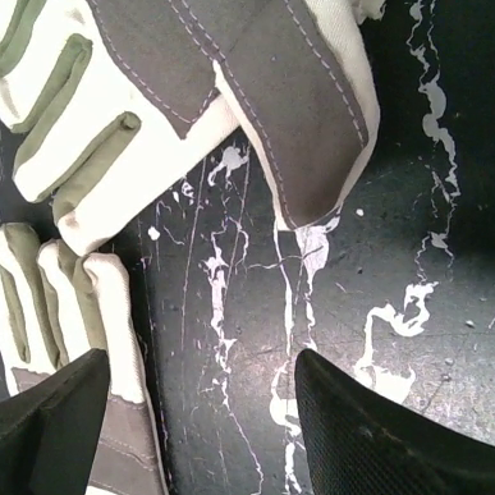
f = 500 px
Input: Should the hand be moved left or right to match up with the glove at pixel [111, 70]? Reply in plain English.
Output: Relative to the gripper, the glove at pixel [111, 70] is on the left.
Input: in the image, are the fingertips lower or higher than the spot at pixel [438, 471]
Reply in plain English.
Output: The fingertips are higher in the image.
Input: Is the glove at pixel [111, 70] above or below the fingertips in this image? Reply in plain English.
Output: In the image, the glove at pixel [111, 70] is above the fingertips.
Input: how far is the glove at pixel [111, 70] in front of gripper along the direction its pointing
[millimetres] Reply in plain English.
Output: Counting only the direction the gripper points, the glove at pixel [111, 70] is ahead of the jaw tips by 119 mm.
